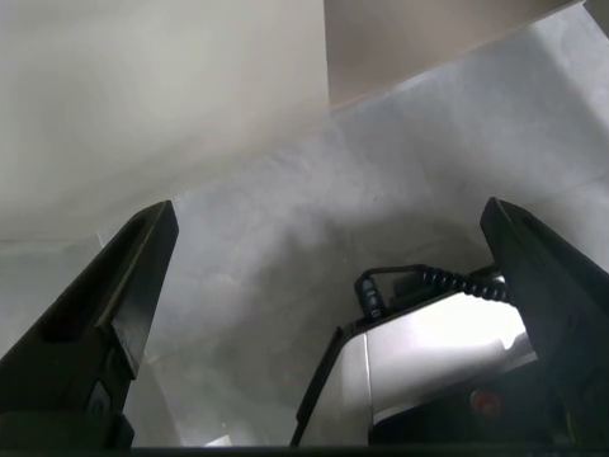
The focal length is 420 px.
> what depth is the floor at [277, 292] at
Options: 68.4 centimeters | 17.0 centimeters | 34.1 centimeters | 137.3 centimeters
68.4 centimeters
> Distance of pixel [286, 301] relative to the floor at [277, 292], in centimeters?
2.1 centimeters
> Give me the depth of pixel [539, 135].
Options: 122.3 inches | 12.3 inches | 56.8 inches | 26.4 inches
26.4 inches
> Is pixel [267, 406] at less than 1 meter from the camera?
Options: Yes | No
Yes
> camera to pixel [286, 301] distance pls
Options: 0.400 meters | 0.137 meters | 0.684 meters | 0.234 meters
0.684 meters
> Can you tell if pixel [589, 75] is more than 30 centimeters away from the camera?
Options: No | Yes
Yes
